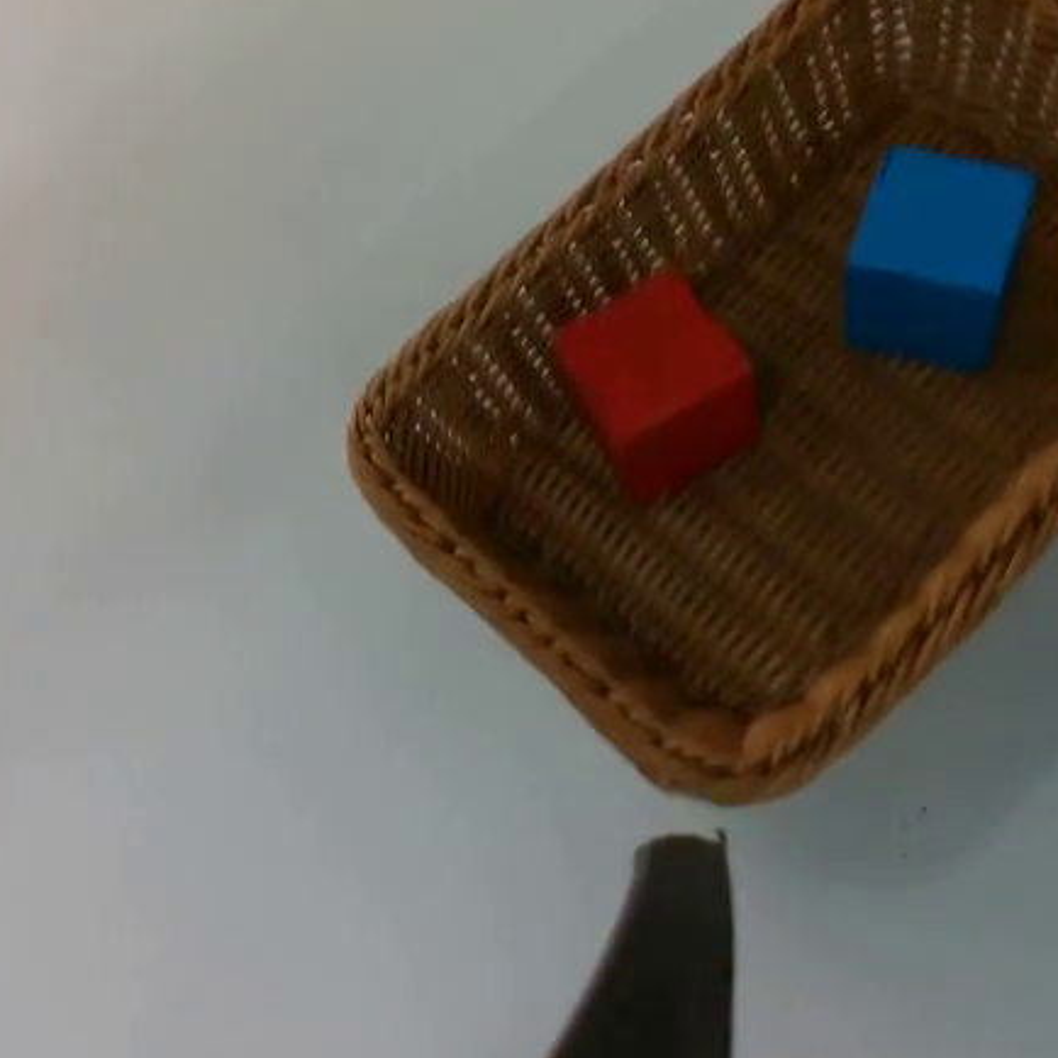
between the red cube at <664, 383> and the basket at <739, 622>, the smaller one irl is the red cube.
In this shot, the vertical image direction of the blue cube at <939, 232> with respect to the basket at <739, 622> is up.
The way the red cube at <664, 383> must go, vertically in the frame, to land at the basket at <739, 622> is down.
